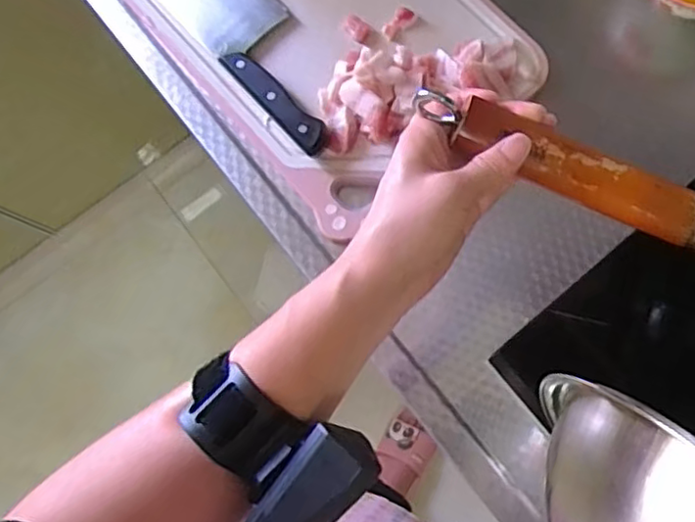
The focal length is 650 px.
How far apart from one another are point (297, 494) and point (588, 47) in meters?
0.51

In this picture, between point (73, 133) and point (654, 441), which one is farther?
point (73, 133)

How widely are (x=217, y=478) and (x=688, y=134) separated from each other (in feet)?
1.55

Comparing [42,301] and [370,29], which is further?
[42,301]

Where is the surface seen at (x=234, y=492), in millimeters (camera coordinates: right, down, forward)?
(-51, 107, 320)

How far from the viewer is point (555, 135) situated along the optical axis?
0.34m

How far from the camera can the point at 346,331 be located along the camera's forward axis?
0.32 m

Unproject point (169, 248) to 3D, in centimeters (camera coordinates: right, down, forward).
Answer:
(-36.8, -3.0, 145.6)

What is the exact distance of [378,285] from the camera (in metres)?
0.31

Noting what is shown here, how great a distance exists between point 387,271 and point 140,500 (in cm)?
14.6

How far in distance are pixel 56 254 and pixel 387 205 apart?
50.89 inches

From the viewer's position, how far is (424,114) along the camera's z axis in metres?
0.35

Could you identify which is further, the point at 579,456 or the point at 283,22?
the point at 283,22

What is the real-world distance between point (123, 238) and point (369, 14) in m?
1.04

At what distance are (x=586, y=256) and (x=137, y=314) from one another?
127.9 centimetres

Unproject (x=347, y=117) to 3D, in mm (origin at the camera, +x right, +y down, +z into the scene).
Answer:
(2, -125, 560)

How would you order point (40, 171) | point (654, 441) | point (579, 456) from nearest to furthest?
point (654, 441)
point (579, 456)
point (40, 171)

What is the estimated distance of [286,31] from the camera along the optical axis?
0.60 metres

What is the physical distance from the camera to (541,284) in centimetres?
52.4

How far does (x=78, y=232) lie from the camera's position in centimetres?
144.6

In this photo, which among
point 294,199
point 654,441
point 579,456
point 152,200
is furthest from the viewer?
point 152,200

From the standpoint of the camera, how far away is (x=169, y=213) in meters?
1.46

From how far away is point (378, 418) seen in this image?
124.2 centimetres
